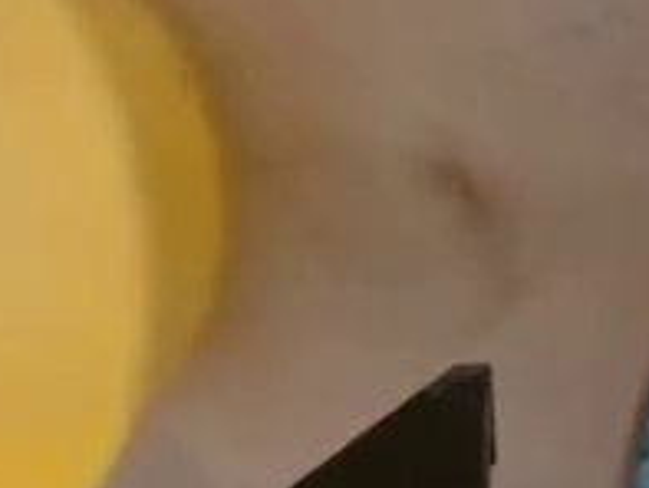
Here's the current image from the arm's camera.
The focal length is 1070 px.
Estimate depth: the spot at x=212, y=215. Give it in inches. 7 in
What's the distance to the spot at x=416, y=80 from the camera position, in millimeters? 166 mm
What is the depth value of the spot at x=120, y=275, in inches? 8 in
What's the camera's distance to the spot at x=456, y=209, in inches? 7 in
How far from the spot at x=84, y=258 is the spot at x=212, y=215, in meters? 0.03 m
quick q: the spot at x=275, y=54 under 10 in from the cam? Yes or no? yes
